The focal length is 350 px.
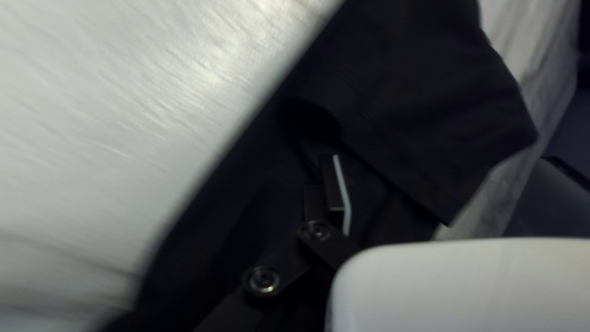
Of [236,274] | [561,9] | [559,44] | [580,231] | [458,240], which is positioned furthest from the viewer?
[559,44]

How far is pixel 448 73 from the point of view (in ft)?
0.814

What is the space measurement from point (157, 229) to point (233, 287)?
5.4cm

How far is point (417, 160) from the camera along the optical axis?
0.895ft

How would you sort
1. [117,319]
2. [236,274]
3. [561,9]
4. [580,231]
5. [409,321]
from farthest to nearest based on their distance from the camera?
[561,9] → [236,274] → [117,319] → [580,231] → [409,321]

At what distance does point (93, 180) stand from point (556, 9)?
1.784 feet

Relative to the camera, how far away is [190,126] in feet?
0.501

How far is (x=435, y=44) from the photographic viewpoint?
232 mm

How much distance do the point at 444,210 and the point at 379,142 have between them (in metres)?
0.123

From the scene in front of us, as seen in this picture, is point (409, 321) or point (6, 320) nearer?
point (409, 321)

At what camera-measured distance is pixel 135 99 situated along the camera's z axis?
13.4 cm

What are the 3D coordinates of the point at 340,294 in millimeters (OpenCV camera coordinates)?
(9, 27, 73)

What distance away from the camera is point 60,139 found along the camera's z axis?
0.396ft

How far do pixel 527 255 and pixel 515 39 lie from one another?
0.384m

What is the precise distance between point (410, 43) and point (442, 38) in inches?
1.28

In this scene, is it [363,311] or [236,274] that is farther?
[236,274]

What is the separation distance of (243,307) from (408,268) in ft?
0.143

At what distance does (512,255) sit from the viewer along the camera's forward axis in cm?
7.8

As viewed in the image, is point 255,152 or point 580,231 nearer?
point 580,231

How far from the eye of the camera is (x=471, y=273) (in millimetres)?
74

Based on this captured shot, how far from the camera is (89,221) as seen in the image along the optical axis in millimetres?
135

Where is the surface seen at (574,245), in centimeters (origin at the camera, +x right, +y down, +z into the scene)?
(6.3, 1.8, 8.1)

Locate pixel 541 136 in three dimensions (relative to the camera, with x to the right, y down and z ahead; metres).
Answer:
(0.383, -0.046, 0.555)
